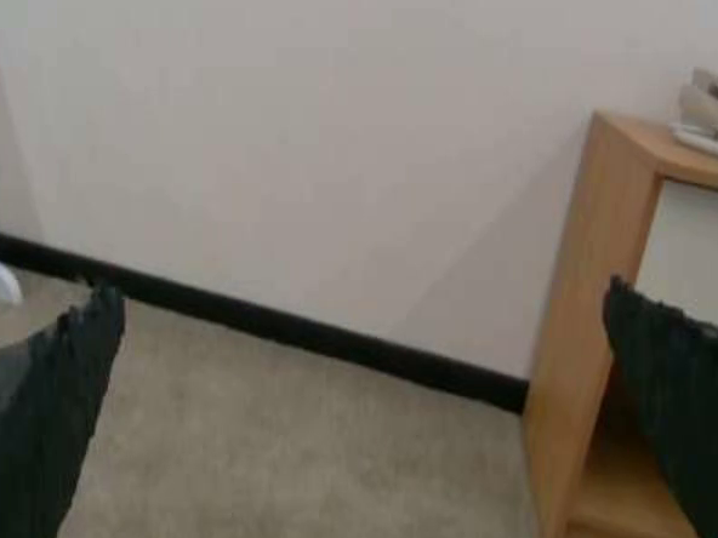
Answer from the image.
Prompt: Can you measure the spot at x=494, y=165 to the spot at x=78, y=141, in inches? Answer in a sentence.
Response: They're about 30.7 in apart.

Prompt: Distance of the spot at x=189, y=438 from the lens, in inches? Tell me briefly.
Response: 35.0 in from the camera.

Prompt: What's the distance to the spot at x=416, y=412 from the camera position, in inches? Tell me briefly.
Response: 41.8 in.

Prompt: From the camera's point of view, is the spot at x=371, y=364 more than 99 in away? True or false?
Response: false

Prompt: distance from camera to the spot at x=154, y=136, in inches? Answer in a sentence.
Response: I'd estimate 43.4 in.

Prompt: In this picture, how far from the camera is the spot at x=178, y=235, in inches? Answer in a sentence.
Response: The spot at x=178, y=235 sits about 45.1 in away.

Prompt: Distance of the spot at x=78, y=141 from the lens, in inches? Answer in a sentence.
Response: The camera is 44.4 in from the spot at x=78, y=141.

